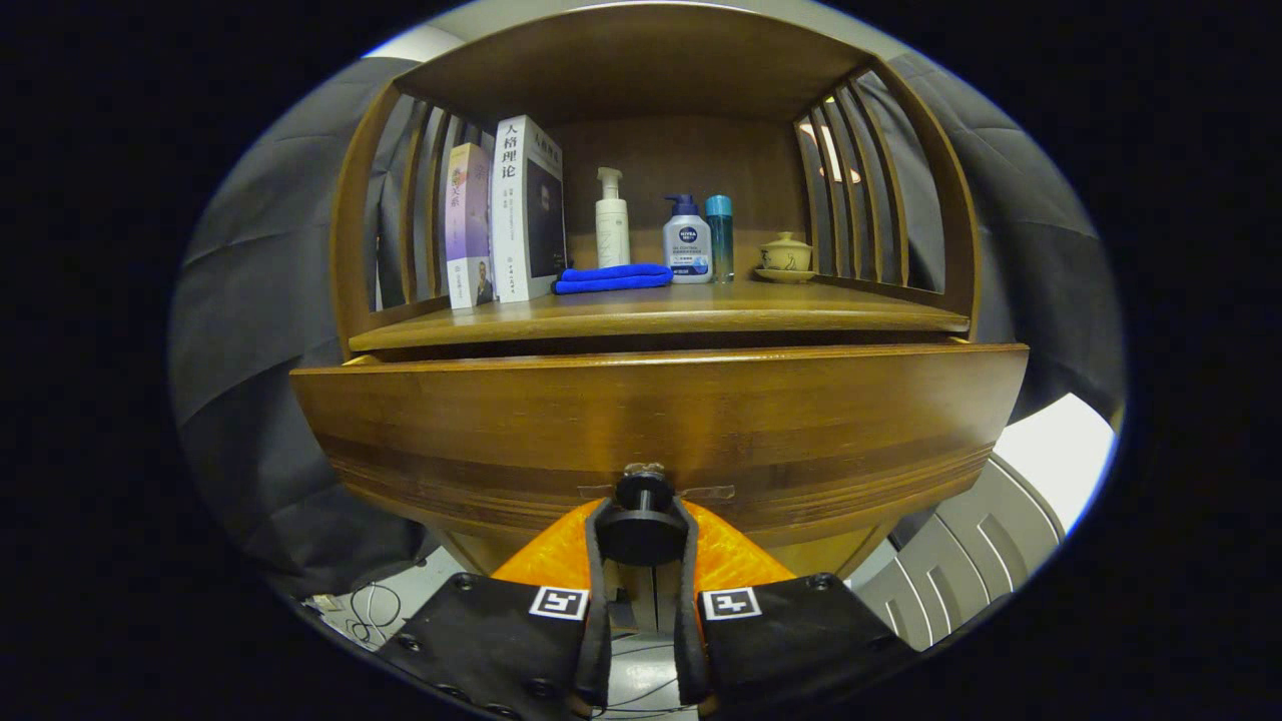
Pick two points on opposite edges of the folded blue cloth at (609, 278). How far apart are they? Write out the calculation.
Real size ≈ 13.6 cm
Endpoints: (554, 283), (673, 273)
Size in pixels = √((673 - 554)² + (283 - 273)²) = 119 px
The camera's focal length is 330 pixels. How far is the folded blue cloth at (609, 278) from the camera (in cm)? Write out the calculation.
Distance from the camera = focal length × real size / size in pixels = 330 × 13.6 / 119 = 37.7 cm
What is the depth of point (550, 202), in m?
0.365
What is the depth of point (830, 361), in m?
0.118
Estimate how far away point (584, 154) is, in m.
0.430
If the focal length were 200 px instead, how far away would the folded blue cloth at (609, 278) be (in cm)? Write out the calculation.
Distance from the camera = focal length × real size / size in pixels = 200 × 13.6 / 119 = 22.9 cm
